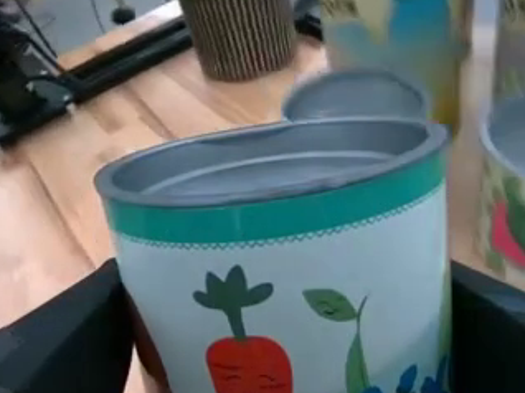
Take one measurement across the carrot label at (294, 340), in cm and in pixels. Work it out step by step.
Real span ≈ 4.6 cm
Edges: (162, 361), (448, 317)
Span in the image = √((448 − 162)² + (361 − 317)²) = 289 px
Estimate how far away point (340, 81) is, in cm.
24.9
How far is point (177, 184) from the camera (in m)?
0.11
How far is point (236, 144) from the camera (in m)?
0.11
